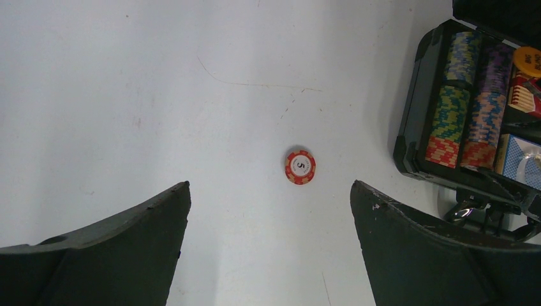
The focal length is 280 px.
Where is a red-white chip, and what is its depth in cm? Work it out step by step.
Position in the image: (299, 159)
Endpoints: (300, 150), (300, 184)
Size in the image = 184 - 150 = 34 px
True size: about 4.4 cm
Distance = focal length * true size / size in the image = 280 * 4.4 / 34 = 36.2 cm
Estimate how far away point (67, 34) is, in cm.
30.9
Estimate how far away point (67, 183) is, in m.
0.30
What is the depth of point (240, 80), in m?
0.35
